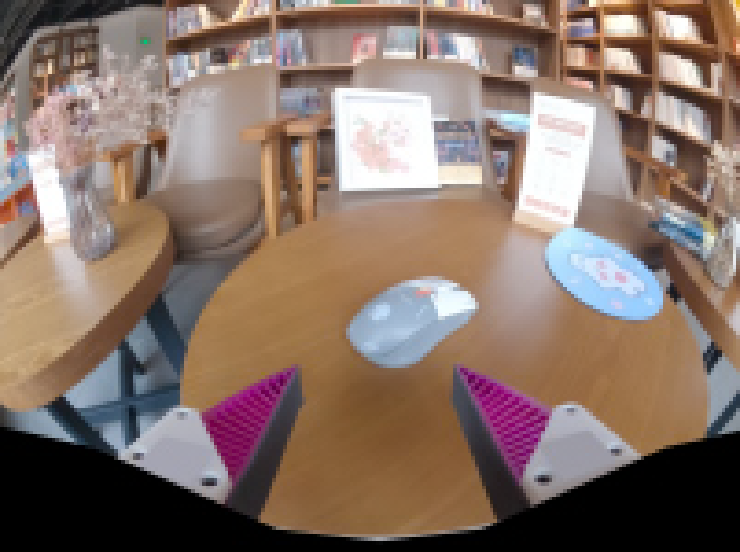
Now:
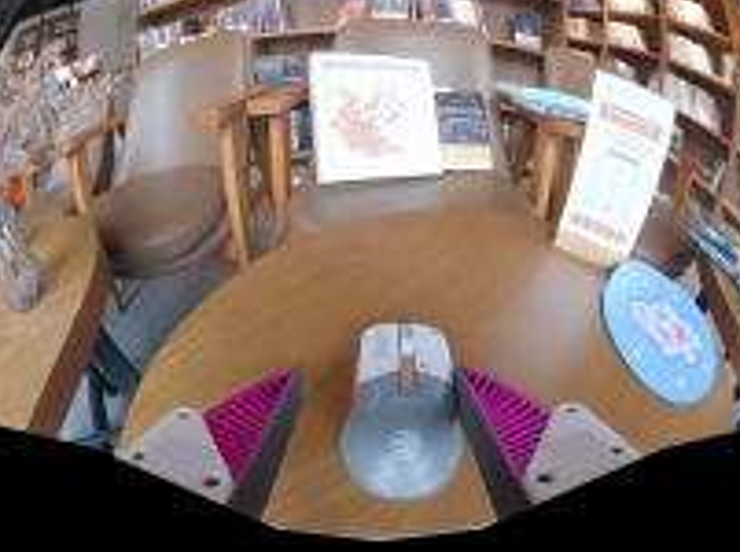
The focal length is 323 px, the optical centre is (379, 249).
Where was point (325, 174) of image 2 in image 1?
[346, 184]
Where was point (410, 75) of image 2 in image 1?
[414, 107]
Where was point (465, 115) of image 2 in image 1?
[460, 140]
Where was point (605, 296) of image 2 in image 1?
[546, 249]
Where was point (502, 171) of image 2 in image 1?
[491, 185]
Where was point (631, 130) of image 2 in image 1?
[561, 131]
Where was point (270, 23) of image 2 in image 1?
[292, 58]
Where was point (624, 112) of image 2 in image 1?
[555, 119]
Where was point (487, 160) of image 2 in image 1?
[478, 176]
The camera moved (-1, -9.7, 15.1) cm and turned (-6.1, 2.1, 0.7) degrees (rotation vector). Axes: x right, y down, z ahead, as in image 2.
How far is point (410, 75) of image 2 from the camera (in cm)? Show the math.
In image 1: (414, 107)
Lens distortion: too large to triangulate
Depth by eye ≈ 67.1 cm
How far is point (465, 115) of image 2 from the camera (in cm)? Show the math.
In image 1: (460, 140)
Lens distortion: too large to triangulate
Depth by eye ≈ 75.5 cm
